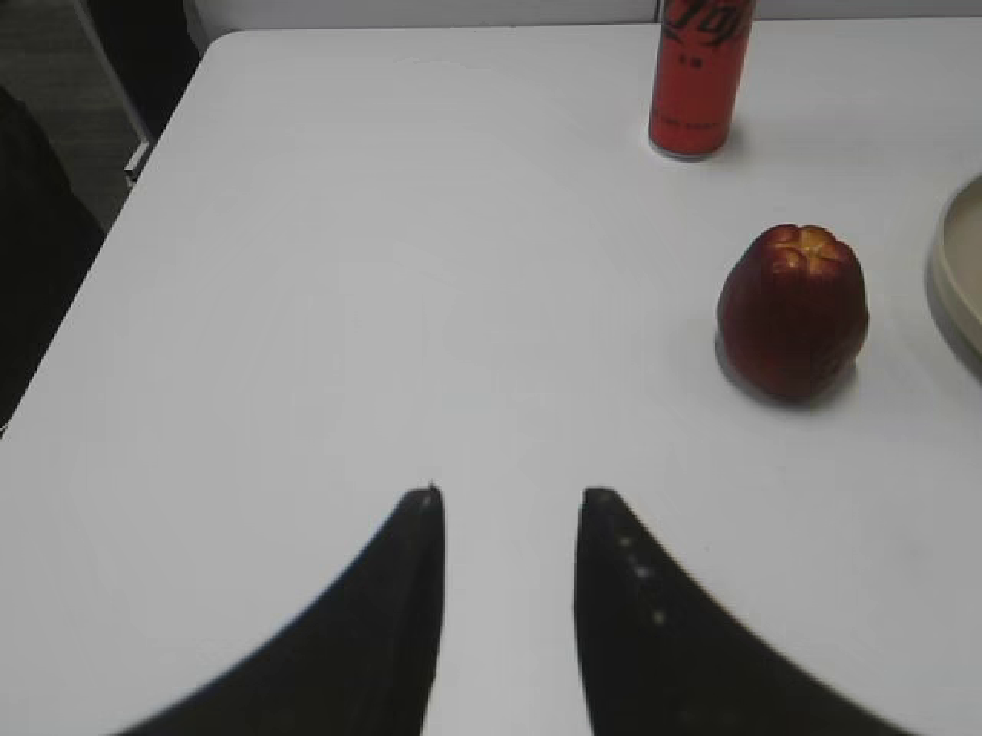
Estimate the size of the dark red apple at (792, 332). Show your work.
Real size ≈ 8.9 cm
Opposite edges: (789, 405), (797, 226)
Size in the image = √((797 - 789)² + (405 - 226)²) = 179 px
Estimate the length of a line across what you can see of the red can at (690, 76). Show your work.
Real size ≈ 5.2 cm
Opposite edges: (655, 72), (739, 82)
Size in the image = √((739 - 655)² + (82 - 72)²) = 85 px
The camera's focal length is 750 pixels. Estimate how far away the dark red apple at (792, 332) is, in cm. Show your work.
Depth = focal length · real size / size in the image = 750 · 8.9 / 179 = 37.3 cm
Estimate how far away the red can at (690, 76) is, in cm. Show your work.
Depth = focal length · real size / size in the image = 750 · 5.2 / 85 = 45.9 cm
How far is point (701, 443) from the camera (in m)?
0.370
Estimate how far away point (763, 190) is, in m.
0.488
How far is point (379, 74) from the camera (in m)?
0.585
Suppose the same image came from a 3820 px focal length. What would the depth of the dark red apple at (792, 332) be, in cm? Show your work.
Depth = focal length · real size / size in the image = 3820 · 8.9 / 179 = 189.9 cm
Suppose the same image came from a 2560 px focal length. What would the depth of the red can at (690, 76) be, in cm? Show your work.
Depth = focal length · real size / size in the image = 2560 · 5.2 / 85 = 156.6 cm
